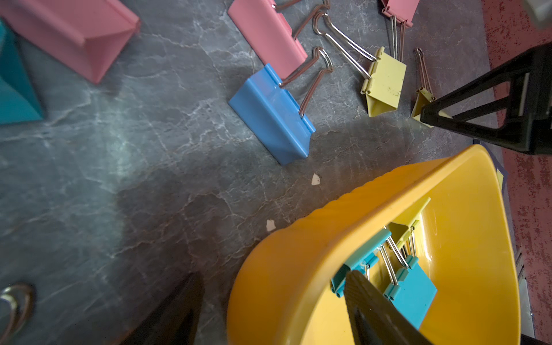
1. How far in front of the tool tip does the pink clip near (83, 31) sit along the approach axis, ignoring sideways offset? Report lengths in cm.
1.6cm.
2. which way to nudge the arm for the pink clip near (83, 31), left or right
Left.
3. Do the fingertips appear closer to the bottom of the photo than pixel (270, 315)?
No.
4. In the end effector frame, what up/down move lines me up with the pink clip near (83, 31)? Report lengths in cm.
9.8cm up.
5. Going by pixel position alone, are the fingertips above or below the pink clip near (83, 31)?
Below.
